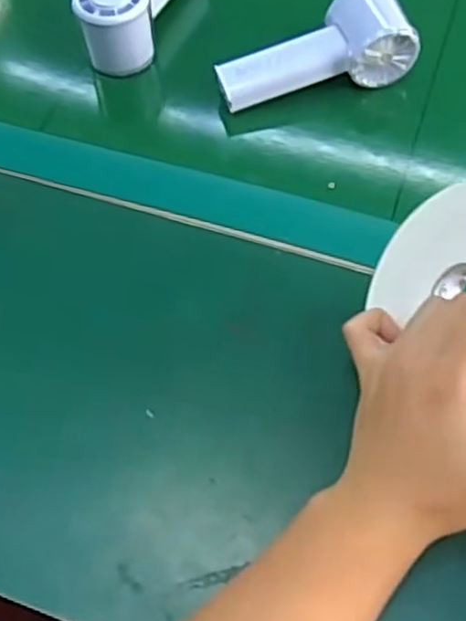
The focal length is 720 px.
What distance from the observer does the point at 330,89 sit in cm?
54.9

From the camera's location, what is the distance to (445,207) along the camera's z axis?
39.6 centimetres

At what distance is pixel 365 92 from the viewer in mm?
554

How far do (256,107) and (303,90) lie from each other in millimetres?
39

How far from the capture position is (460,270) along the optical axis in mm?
388

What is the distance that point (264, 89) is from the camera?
1.753ft

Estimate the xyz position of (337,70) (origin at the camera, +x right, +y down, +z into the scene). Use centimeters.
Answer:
(7.9, -18.2, 53.1)

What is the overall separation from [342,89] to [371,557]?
0.363 m

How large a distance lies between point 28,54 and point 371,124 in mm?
1223

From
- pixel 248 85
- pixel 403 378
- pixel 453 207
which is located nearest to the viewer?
pixel 403 378

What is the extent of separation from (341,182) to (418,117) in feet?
1.645

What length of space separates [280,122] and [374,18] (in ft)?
0.341

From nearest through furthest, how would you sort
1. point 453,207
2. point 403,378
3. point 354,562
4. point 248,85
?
point 354,562 < point 403,378 < point 453,207 < point 248,85

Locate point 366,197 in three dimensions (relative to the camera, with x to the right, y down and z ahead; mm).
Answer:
(96, -81, 507)

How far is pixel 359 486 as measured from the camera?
348 mm

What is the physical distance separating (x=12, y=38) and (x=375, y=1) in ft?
4.074

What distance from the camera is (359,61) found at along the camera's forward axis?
1.712ft

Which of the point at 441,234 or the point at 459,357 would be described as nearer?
the point at 459,357

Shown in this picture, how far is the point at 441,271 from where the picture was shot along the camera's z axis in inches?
15.49

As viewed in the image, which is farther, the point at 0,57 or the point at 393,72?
the point at 0,57

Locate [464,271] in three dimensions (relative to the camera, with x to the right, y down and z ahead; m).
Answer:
(0.126, -0.021, 0.387)

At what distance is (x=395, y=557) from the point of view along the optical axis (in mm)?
328

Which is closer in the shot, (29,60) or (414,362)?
(414,362)
